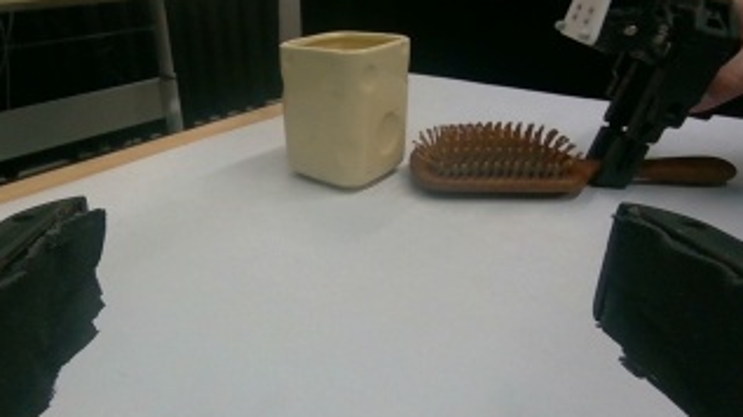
(1) Suppose the frame were flipped horizontally; would the cup then be leftward of the hairbrush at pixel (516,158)?
Solution: no
(2) Which direction, right or left in the image, do you nudge the hairbrush to move it nearer the cup?
Solution: left
